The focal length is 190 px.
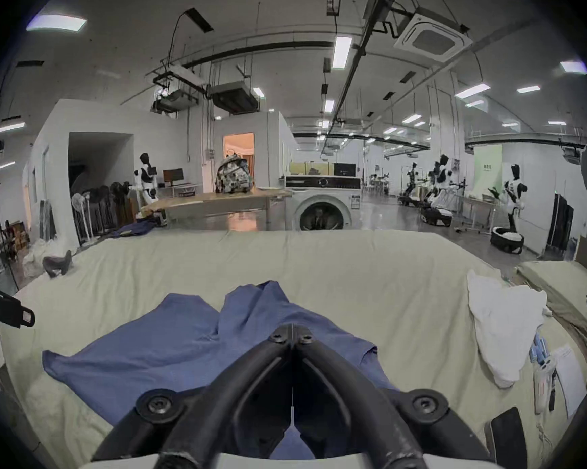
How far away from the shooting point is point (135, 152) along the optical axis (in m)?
3.520

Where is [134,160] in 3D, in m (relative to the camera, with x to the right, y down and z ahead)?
(-4.019, -1.936, 3.550)

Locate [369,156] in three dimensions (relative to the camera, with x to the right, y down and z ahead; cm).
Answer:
(308.5, -319.3, 700.5)

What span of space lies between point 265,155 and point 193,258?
610.0cm

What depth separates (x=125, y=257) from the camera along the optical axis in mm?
592

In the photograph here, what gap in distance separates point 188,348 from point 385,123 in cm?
908.4

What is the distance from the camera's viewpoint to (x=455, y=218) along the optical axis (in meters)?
4.039

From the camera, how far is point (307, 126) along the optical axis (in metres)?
7.442

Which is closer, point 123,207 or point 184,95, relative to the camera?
point 123,207

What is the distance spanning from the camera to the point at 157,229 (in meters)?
1.011

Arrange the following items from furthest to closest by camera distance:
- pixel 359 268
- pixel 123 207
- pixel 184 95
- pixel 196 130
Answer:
pixel 196 130 > pixel 184 95 > pixel 123 207 > pixel 359 268

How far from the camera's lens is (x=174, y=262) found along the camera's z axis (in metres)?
0.595

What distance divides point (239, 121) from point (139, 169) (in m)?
4.105

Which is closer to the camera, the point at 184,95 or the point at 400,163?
the point at 184,95

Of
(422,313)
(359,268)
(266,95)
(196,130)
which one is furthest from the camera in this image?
(266,95)

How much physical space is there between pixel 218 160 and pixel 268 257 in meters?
6.619

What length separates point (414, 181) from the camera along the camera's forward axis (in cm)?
558.8

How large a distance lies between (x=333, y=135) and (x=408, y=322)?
8074 mm

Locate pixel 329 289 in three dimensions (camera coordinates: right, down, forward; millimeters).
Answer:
(92, 139, 464)

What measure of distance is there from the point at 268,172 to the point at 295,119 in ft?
10.522

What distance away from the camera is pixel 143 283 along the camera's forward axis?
45.0 cm

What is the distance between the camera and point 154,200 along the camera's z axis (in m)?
3.191

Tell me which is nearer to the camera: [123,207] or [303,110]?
[123,207]
